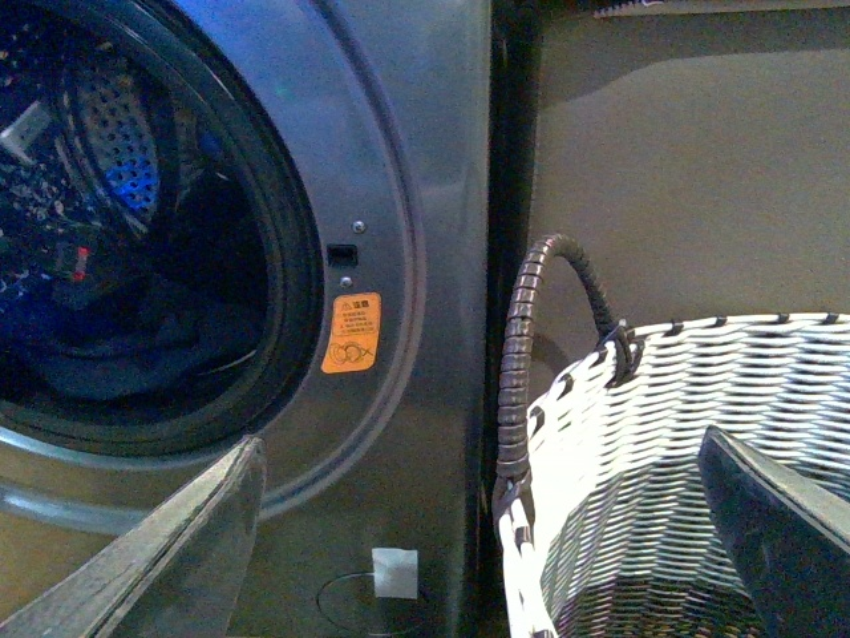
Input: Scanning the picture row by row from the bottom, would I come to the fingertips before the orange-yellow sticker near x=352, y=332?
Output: Yes
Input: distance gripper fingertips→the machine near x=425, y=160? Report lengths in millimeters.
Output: 225 millimeters
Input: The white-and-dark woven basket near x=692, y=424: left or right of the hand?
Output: Right
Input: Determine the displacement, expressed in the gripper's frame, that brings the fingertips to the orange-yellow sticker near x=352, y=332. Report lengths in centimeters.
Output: 5.8 centimeters to the left, 11.3 centimeters down and 22.9 centimeters forward
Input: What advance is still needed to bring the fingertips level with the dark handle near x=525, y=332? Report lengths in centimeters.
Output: 10.1 centimeters
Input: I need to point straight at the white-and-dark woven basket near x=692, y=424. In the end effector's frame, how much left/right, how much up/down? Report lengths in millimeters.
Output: 184 millimeters to the right and 182 millimeters down
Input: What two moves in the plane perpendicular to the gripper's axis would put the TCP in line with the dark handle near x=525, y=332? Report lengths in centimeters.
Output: 3.0 centimeters to the right and 3.6 centimeters down
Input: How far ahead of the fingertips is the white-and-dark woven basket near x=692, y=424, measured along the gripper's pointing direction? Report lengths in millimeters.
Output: 217 millimeters
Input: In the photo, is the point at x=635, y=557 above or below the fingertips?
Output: Below
